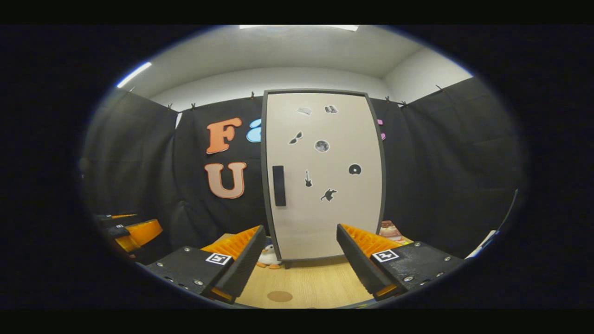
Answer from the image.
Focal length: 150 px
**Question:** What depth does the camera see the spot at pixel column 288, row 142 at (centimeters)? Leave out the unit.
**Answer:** 46.5

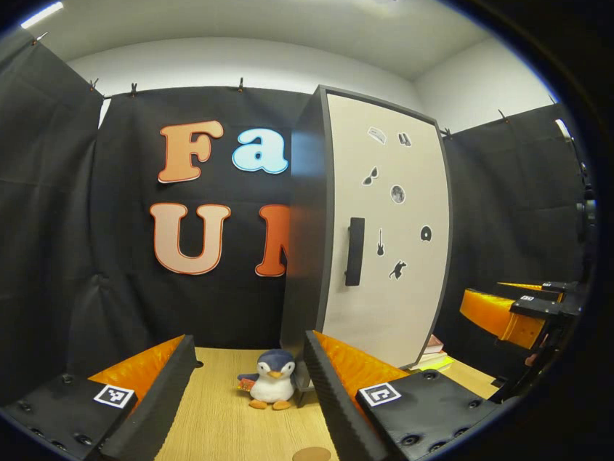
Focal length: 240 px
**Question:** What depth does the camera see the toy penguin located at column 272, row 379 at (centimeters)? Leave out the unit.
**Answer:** 50.3

